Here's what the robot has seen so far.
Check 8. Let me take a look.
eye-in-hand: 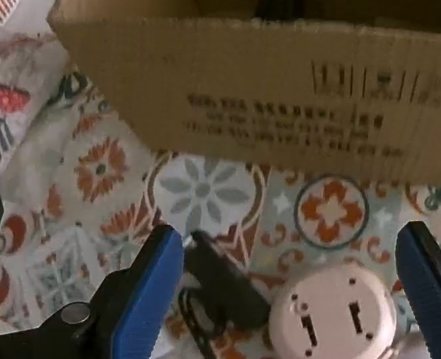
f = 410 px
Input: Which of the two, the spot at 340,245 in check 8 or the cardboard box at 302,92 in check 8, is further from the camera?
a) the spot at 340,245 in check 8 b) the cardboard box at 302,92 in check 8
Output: a)
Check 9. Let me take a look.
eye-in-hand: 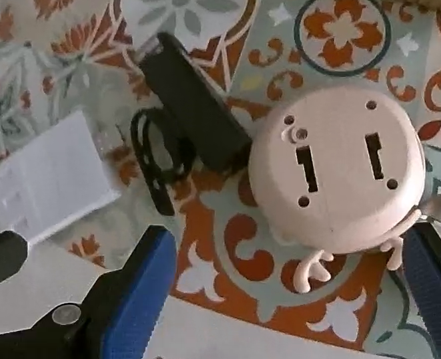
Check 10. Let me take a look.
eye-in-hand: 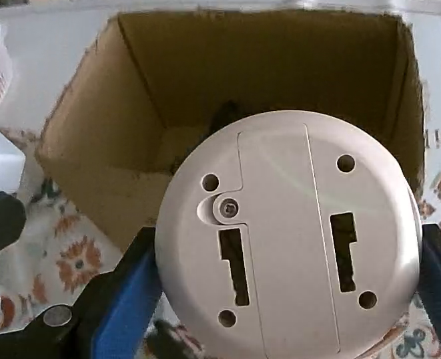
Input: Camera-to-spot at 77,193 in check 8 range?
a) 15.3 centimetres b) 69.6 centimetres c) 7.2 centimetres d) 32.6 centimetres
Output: d)
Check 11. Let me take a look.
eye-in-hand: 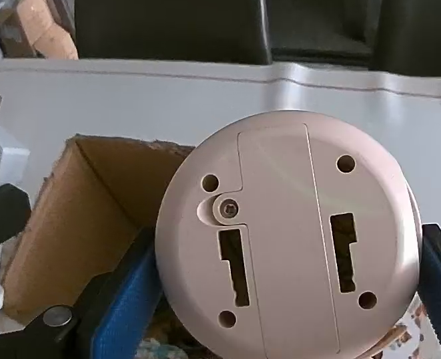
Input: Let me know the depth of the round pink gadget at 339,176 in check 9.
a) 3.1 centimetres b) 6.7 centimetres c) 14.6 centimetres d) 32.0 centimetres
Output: c)
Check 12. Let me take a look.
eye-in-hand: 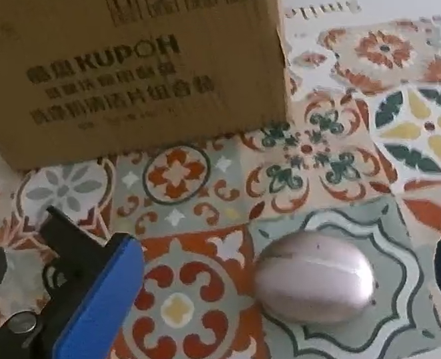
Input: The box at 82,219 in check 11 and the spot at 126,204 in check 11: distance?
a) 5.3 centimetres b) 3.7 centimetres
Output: a)
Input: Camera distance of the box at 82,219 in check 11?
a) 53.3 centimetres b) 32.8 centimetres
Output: b)
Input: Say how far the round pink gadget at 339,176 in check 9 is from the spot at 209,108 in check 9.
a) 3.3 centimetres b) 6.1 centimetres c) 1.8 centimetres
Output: b)
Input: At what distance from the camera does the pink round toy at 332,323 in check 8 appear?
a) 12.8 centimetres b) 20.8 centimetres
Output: b)
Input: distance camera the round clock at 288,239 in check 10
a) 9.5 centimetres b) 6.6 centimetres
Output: a)
